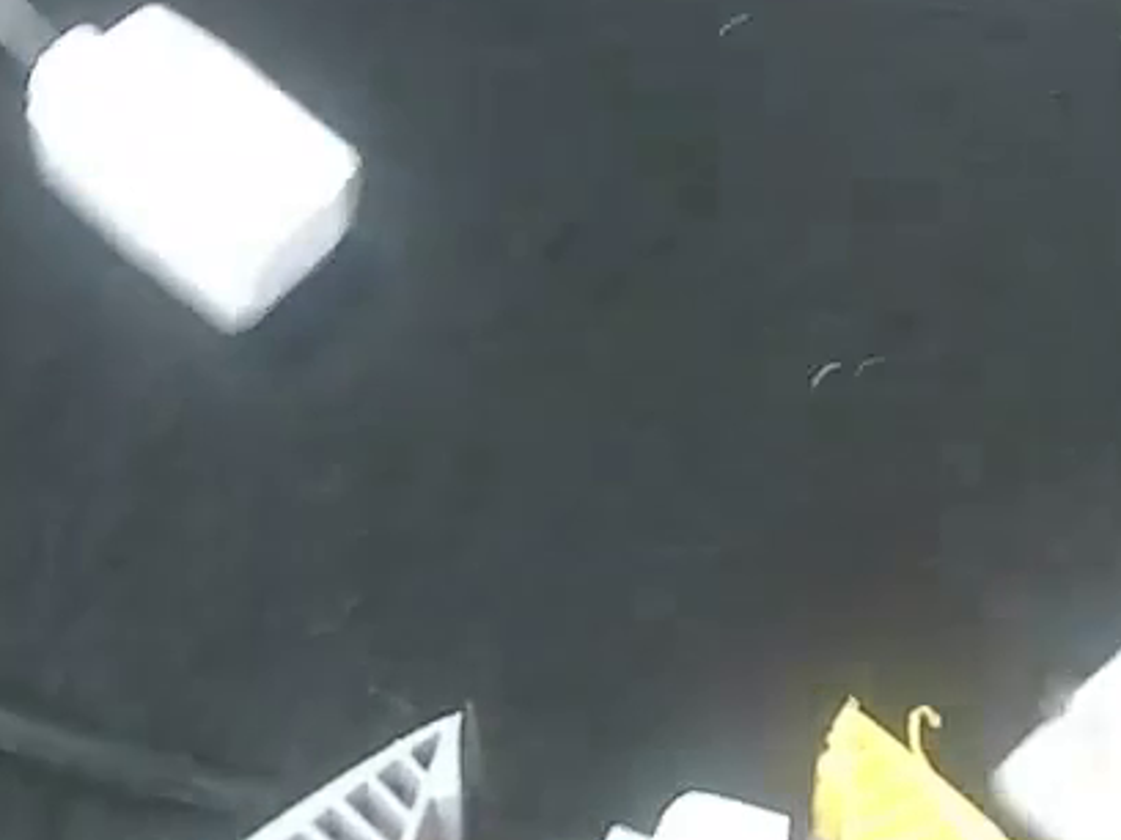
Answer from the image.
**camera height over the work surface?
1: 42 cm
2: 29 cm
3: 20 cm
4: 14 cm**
3

